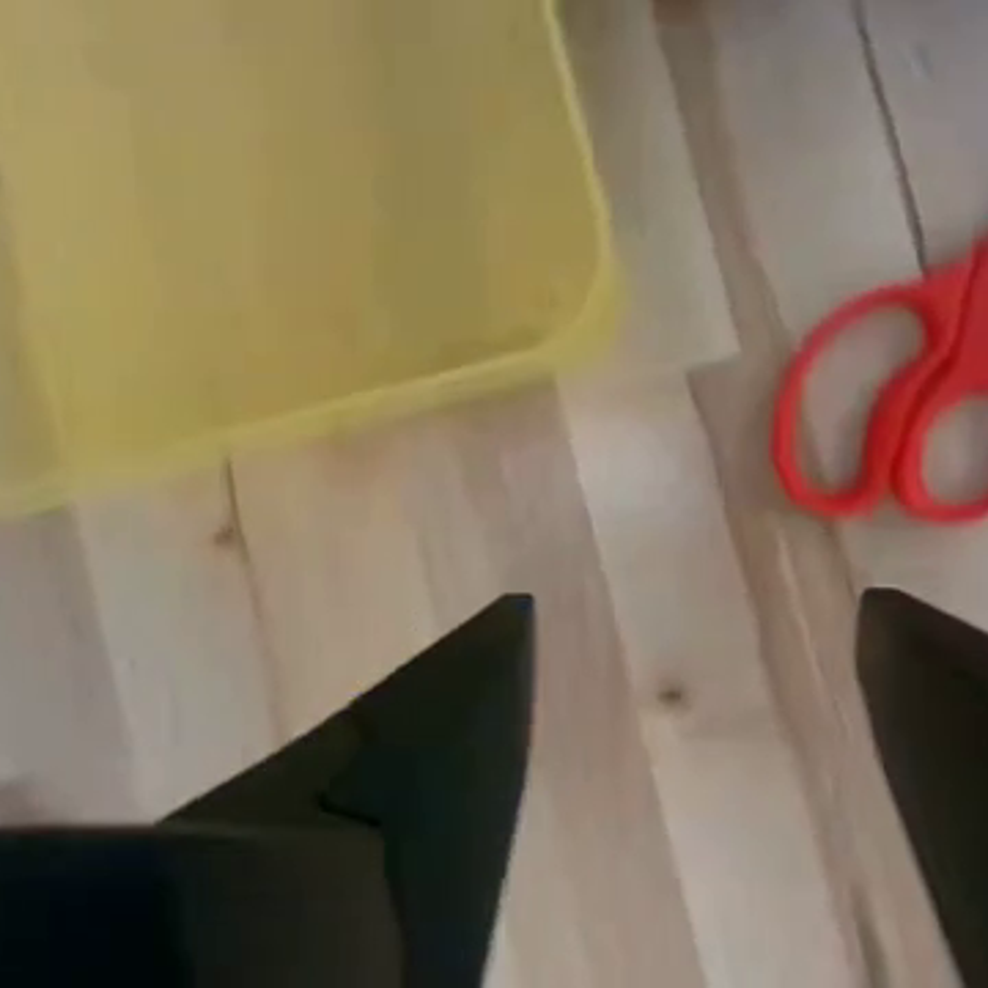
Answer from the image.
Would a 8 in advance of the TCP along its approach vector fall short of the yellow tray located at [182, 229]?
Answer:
no
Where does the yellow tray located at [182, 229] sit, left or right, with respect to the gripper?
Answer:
left
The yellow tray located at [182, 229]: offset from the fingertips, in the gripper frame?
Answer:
5.0 in to the left, then 1.5 in up, then 5.6 in forward
